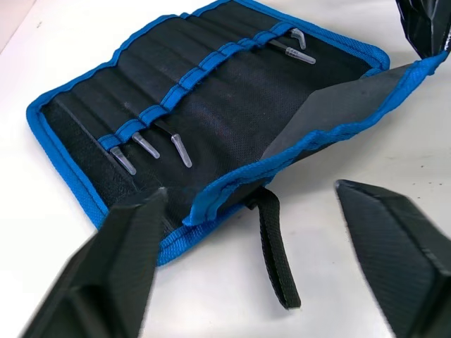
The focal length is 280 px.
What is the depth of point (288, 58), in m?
0.20
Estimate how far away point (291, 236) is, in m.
0.14
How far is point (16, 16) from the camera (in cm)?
28.0
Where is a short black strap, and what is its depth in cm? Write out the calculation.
Pixel: (277, 247)
Edge pixels: (259, 190), (294, 308)
Size in pixels = sqrt((294 - 259)**2 + (308 - 190)**2) = 123 px
True size ~ 5.7 cm
Depth = focal length * true size / size in pixels = 280 * 5.7 / 123 = 13.0 cm
